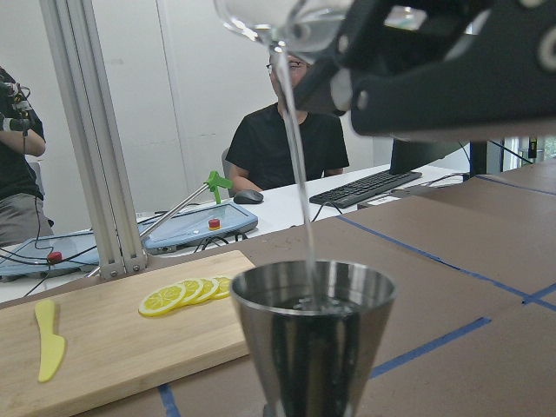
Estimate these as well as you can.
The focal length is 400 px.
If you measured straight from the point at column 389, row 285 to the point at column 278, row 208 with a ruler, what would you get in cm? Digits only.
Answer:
111.9
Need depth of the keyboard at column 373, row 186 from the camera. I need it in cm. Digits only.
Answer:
132.2
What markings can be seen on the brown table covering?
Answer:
The brown covering is marked with lines of blue tape.
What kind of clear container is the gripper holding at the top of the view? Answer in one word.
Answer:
glass
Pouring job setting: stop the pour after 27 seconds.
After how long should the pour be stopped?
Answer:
27 seconds
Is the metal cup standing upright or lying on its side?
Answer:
standing upright
